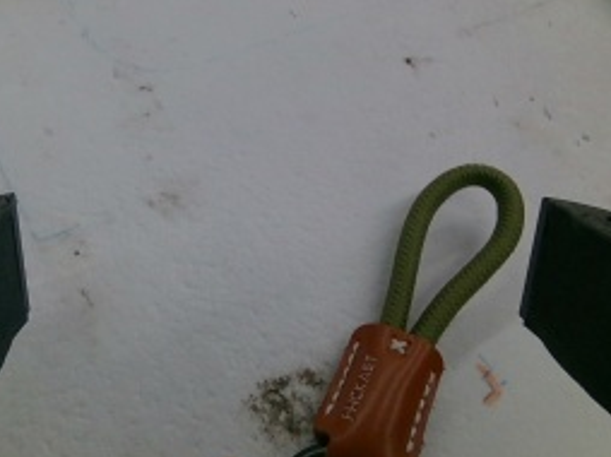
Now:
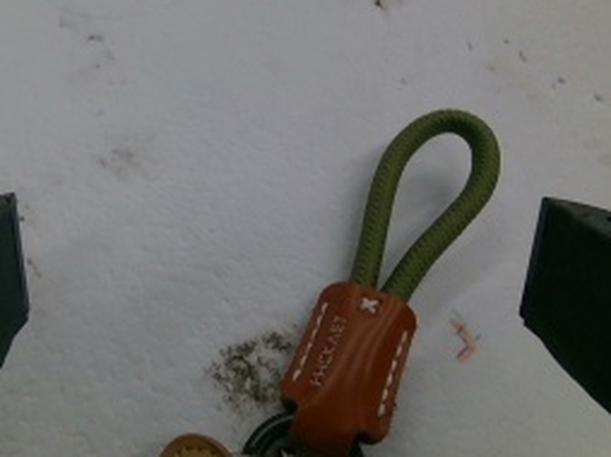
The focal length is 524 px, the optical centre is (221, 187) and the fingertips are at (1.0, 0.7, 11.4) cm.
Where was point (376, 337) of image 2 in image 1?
[405, 377]
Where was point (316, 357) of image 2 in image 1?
[348, 392]
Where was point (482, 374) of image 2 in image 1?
[508, 418]
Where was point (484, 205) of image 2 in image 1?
[509, 256]
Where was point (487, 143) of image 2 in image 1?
[511, 196]
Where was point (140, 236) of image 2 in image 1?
[185, 274]
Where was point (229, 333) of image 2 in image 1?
[265, 367]
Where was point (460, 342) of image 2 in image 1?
[486, 387]
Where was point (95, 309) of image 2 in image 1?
[142, 339]
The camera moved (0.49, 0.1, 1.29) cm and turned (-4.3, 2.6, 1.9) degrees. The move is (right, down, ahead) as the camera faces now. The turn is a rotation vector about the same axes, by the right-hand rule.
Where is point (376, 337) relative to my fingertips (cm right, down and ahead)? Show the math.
In image 1: (405, 377)
Lens distortion: small
Without the rotation = (405, 377) rotated by (4.3, -2.6, -1.9) degrees = (380, 326)
Parallax in y = 326 - 337 = -11 px
Pixels from centre = 326 - 187 = 139 px
Depth = (focal length * move down - pixels from centre * move ahead) / parallax = (524 * 0.1 - 139 * 1.29) / (-11) = (52.4 - 179.31) / (-11) = -126.91 / (-11) = 11.5 cm
Right of the camera = (x - centre x) * depth / focal length = (376 - 221) * 11.5 / 524 = 3.4 cm
Down from the camera = (y - centre y) * depth / focal length = (337 - 187) * 11.5 / 524 = 3.3 cm
Offset = (right, down, depth) - fingertips = (3.4, 3.3, 11.5) - (1.0, 0.7, 11.4) = (2.4, 2.6, 0.1) cm
Between the fingers? no
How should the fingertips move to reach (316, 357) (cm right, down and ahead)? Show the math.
In image 1: (348, 392)
Lens distortion: small, but the parallax is too slight for a reliable depth
Depth by eye ~ 12.1 cm
Right of the camera = (x - centre x) * depth / focal length = (316 - 221) * 12.1 / 524 = 2.2 cm
Down from the camera = (y - centre y) * depth / focal length = (357 - 187) * 12.1 / 524 = 3.9 cm
Offset = (right, down, depth) - fingertips = (2.2, 3.9, 12.1) - (1.0, 0.7, 11.4) = (1.2, 3.2, 0.7) cm
Between the fingers? no
